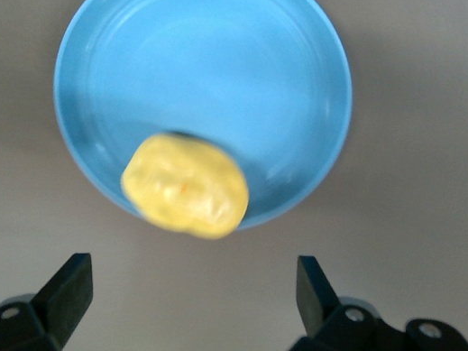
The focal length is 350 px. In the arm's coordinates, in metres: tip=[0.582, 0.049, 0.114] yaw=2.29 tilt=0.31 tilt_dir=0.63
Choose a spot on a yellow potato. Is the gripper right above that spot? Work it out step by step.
Yellow potato: pixel (185, 184)
Going straight down, the gripper lands at: (206, 173)
Offset right in the image ~ -0.014 m
Offset up in the image ~ -0.005 m
Image right, in the arm's axes = (cos(yaw), sin(yaw)) = (cos(2.29), sin(2.29)) = (-0.659, 0.752)
Image up, in the arm's axes = (-sin(yaw), cos(yaw)) = (-0.752, -0.659)
Move = offset right * image right + offset up * image up = -0.014 * (-0.659, 0.752) + (-0.005) * (-0.752, -0.659) = (0.013, -0.007) m
Goal = tip + move = (0.582, 0.049) + (0.013, -0.007) = (0.595, 0.042) m
Distance to move = sqrt(0.013**2 + (-0.007)**2) = 0.015 m
Lined up (within 0.02 m)? 0.015 < 0.02, so yes
